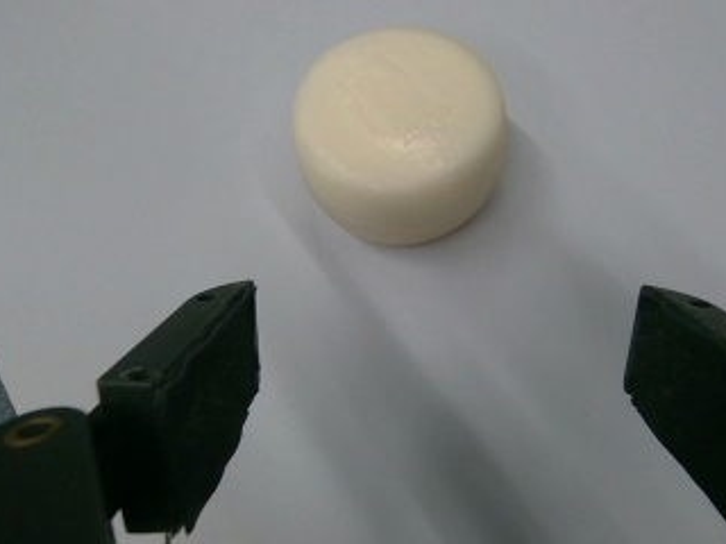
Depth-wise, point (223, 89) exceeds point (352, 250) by 1.2 inches.
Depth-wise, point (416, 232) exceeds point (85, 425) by 3.3 inches.
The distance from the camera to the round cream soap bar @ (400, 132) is 5.6 inches.
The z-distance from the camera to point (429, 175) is 5.4 inches.
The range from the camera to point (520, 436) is 5.5 inches.
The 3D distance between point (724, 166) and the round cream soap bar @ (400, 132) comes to 4.5 inches.
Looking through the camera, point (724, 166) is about 6.3 inches away.
